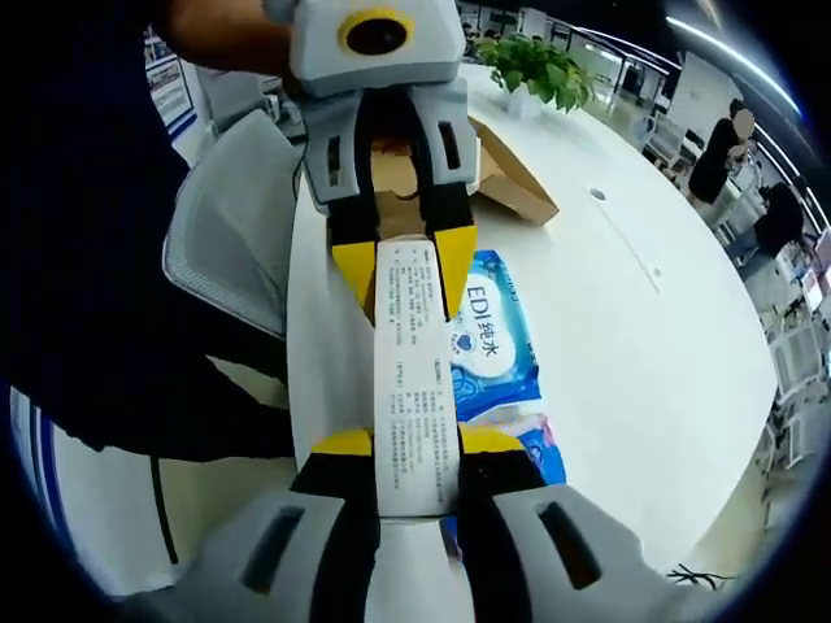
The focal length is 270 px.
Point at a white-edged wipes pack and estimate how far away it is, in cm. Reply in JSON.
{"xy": [416, 390], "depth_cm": 9.2}
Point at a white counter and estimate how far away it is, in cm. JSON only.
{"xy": [623, 312], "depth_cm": 31.0}
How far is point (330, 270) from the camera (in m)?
0.340
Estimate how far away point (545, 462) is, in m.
0.180
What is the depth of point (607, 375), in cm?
26.4
